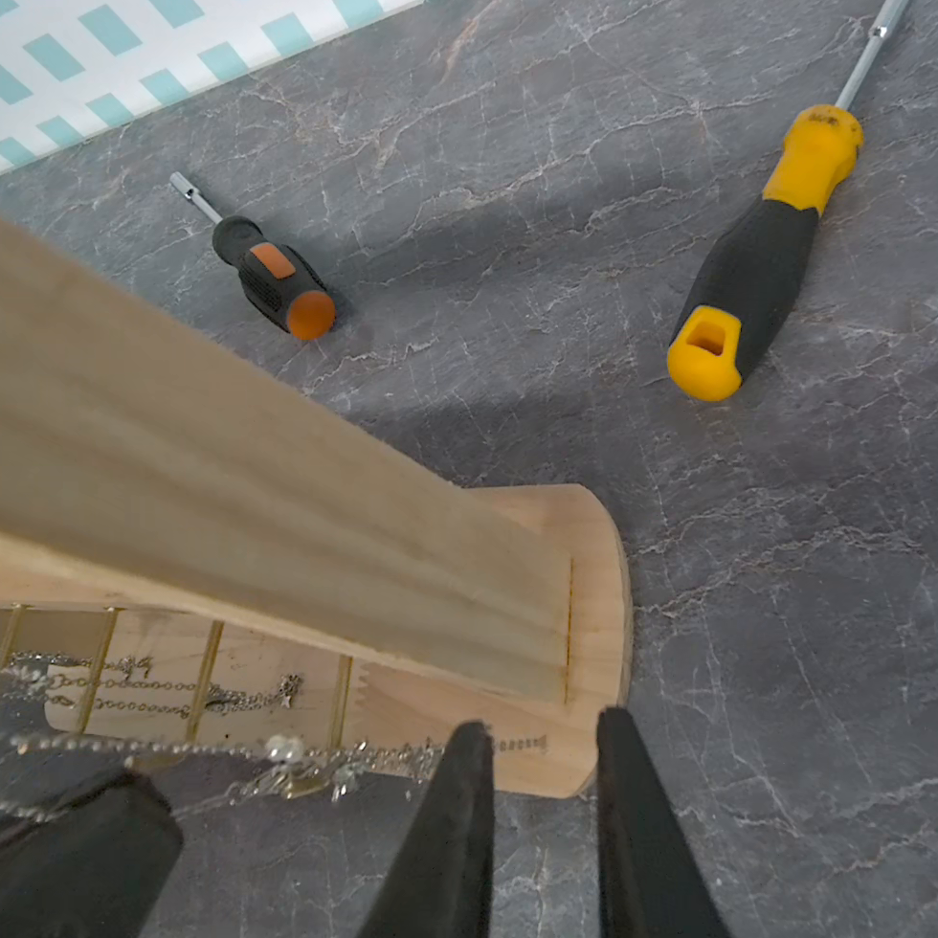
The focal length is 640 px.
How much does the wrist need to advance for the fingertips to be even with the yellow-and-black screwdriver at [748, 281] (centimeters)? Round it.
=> Approx. 15 centimeters.
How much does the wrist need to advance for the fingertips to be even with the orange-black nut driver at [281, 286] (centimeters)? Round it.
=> Approx. 23 centimeters.
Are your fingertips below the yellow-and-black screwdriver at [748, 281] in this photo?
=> Yes.
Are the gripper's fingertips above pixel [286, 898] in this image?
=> Yes.
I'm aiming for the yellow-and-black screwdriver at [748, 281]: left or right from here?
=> Right, as far as I can tell.
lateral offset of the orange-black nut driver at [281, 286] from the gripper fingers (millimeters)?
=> 121 millimeters left or so.
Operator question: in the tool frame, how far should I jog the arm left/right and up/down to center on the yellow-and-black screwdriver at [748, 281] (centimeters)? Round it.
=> It's 7 centimeters right and 3 centimeters up in the gripper's frame.
